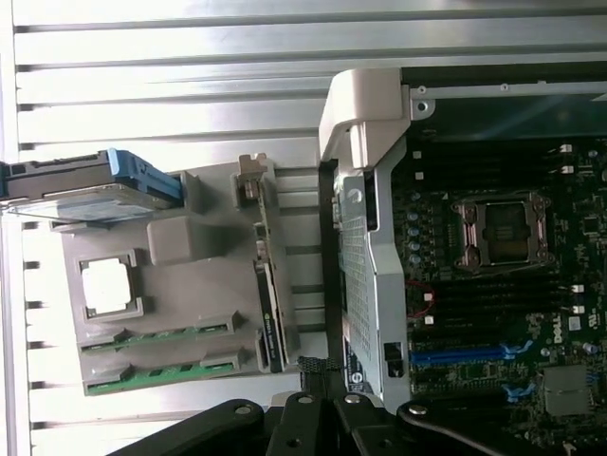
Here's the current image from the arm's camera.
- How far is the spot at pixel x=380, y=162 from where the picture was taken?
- approx. 0.229 metres
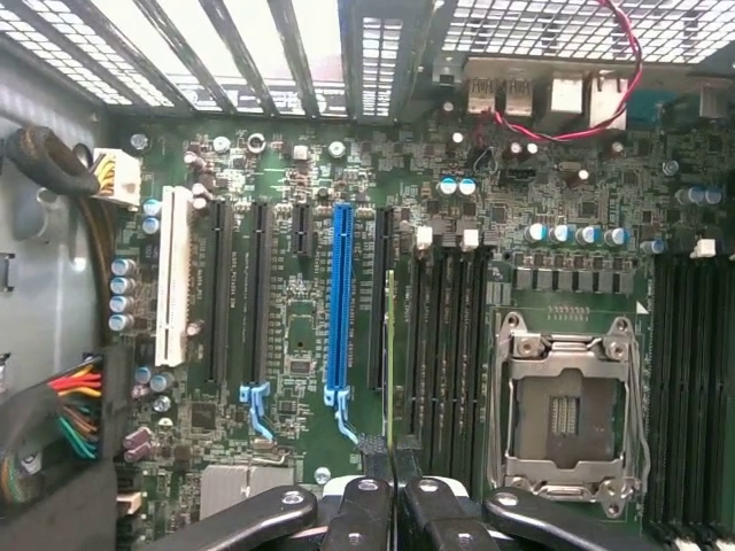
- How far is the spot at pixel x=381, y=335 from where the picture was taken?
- approx. 0.221 metres
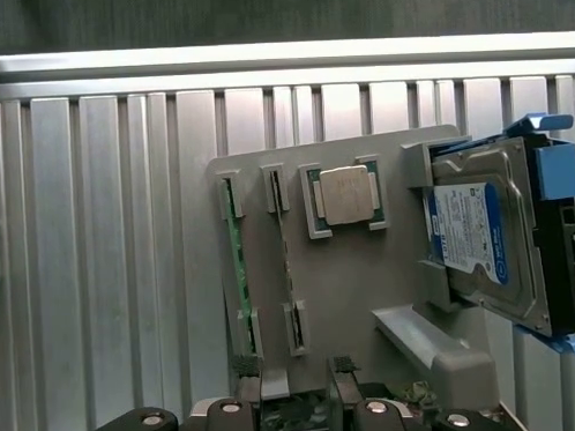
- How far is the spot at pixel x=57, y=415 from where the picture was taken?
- approx. 0.364 metres
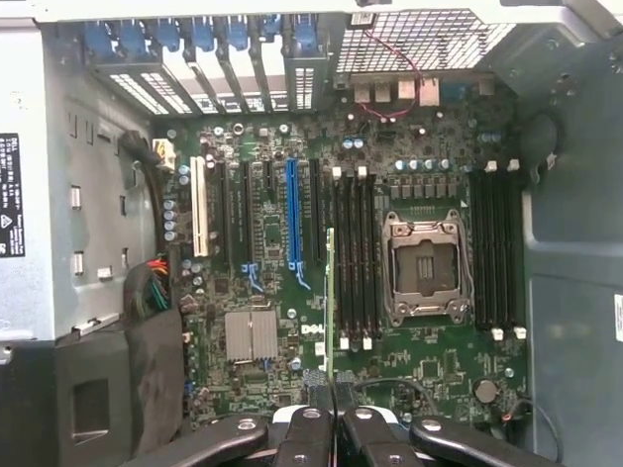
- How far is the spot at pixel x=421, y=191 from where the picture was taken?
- approx. 0.347 metres
